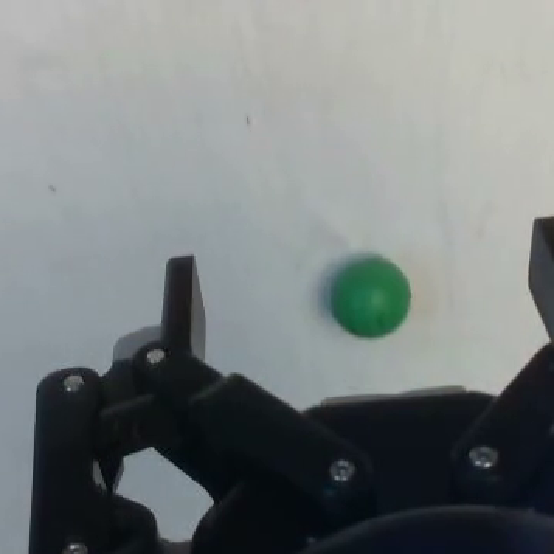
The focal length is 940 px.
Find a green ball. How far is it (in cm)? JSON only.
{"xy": [371, 297], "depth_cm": 49.2}
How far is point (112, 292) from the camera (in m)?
0.545
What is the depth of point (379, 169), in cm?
48.9
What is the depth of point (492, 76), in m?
0.459
